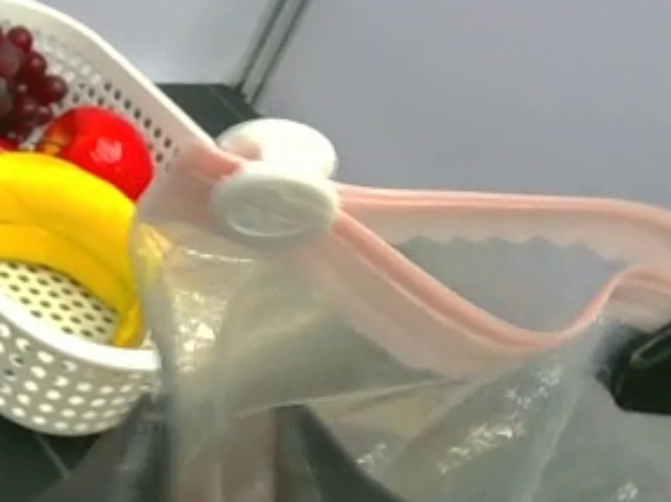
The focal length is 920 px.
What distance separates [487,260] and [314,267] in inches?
1.70

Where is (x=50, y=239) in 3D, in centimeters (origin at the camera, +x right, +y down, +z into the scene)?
(-17.0, -0.7, 53.6)

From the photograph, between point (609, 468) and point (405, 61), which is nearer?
point (609, 468)

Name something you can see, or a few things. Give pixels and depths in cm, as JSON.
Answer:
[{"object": "pinkish zipper", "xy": [520, 253], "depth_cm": 17.5}]

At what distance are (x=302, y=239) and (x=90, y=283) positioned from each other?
441 mm

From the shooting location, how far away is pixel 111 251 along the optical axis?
0.535m

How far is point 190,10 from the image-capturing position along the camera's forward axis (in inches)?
34.34

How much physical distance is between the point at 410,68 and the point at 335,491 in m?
0.813

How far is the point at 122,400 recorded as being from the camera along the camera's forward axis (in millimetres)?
448

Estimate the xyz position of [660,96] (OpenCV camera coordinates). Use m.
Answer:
(0.255, -0.121, 0.763)

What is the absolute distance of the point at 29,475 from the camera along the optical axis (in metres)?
0.436

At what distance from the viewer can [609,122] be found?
787 mm

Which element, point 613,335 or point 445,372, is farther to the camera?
point 613,335

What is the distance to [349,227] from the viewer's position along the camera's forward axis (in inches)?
5.52

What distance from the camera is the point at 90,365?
0.405 m

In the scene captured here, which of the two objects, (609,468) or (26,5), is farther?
(26,5)

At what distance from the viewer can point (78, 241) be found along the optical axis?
1.758ft

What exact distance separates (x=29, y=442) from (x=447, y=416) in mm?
343
